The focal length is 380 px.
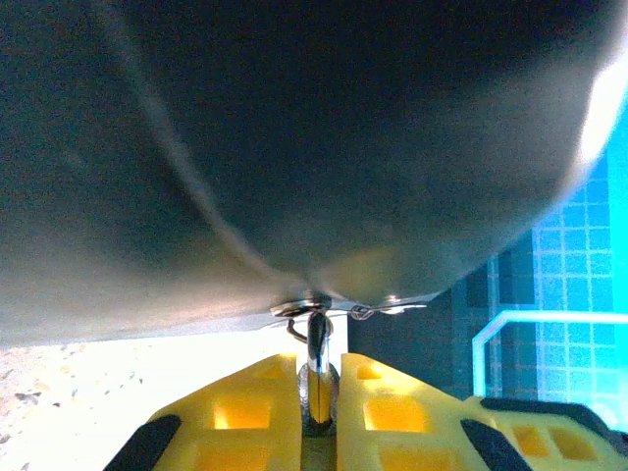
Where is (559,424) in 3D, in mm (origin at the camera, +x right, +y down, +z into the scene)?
(74, 57, 114)

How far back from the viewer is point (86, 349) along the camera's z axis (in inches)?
4.30

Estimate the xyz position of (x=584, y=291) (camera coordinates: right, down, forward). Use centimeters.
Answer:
(42.1, 8.9, 58.8)

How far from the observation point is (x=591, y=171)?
598 mm

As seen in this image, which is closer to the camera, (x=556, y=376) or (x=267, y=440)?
(x=267, y=440)

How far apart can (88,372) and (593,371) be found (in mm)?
699

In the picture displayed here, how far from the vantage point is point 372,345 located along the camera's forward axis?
0.667 meters

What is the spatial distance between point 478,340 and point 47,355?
0.644m

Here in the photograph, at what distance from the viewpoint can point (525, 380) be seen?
602 mm

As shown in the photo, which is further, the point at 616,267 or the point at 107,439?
the point at 616,267

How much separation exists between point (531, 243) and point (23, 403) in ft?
2.204

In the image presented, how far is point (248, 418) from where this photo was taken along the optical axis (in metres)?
0.070

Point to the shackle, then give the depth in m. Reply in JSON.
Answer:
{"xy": [317, 332], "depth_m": 0.080}

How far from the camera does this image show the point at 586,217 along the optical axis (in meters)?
0.595

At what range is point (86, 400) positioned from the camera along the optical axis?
10.9 centimetres

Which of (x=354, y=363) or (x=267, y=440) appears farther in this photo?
(x=354, y=363)

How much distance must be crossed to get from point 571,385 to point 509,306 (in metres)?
0.145

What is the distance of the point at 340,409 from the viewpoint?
6.5 centimetres
